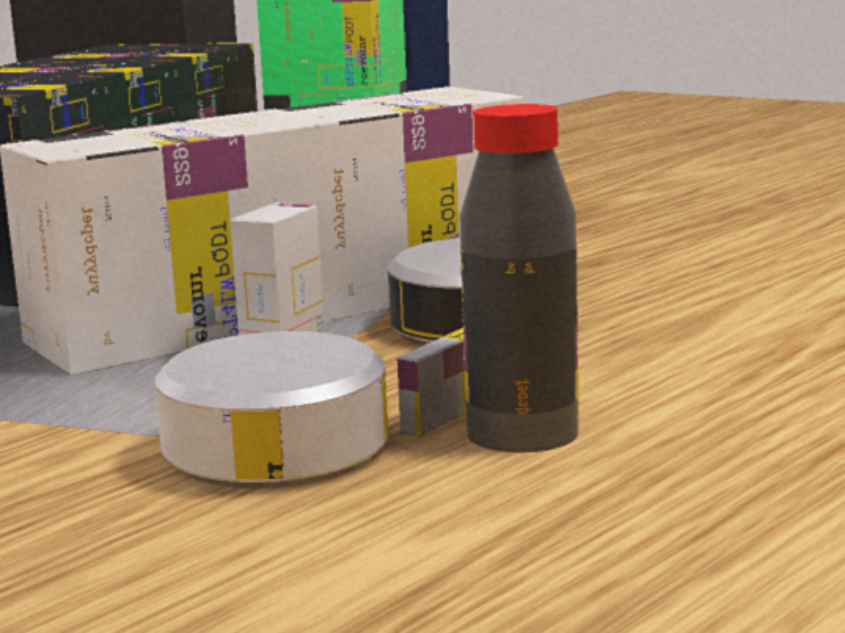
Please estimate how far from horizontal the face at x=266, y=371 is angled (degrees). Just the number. 0
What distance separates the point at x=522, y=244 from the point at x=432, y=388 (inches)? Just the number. 2.9
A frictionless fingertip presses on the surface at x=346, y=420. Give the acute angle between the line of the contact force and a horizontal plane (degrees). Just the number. 0
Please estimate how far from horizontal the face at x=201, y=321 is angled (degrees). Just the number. 90
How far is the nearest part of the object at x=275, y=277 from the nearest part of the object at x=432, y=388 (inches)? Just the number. 3.6
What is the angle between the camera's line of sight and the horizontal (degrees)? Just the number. 16
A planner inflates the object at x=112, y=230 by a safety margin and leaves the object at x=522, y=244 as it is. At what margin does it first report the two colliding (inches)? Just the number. 6.4
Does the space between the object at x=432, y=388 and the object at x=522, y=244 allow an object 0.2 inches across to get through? yes
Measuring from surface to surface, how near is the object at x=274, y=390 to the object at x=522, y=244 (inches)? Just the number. 1.2
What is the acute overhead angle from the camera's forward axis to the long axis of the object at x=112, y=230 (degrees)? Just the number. 57
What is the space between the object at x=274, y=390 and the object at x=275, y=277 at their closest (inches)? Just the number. 2.2
